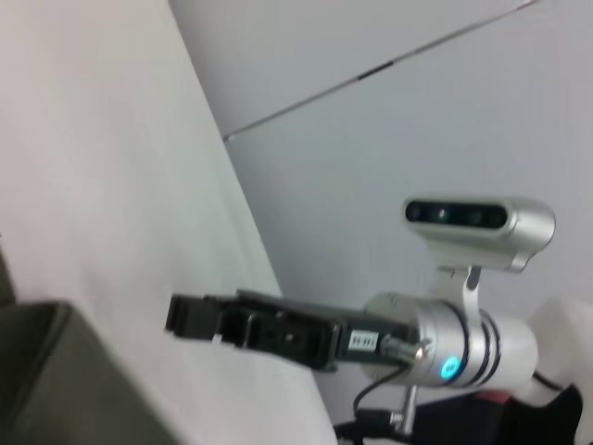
Q1. As seen in the photo, which lies farther from the camera: the spot at pixel (244, 222) or the spot at pixel (164, 350)?
A1. spot at pixel (244, 222)

Q2. Report the depth value at the spot at pixel (398, 124). (Unit: m) Roughly is fine.
A2. 0.62

Q3. Depth reading at the spot at pixel (146, 61)? (Unit: m) Roughly is fine.
A3. 0.53

Q4. Find the distance between the spot at pixel (574, 206) and the camera. (Unit: m) Roughly is fine.
A4. 0.59

Q5. What's the depth to the spot at pixel (209, 48)? (Unit: m) Roughly is fine.
A5. 0.65

Q6. is the camera less than 1 metre away from the spot at pixel (356, 127)
(yes/no)
A6. Yes.

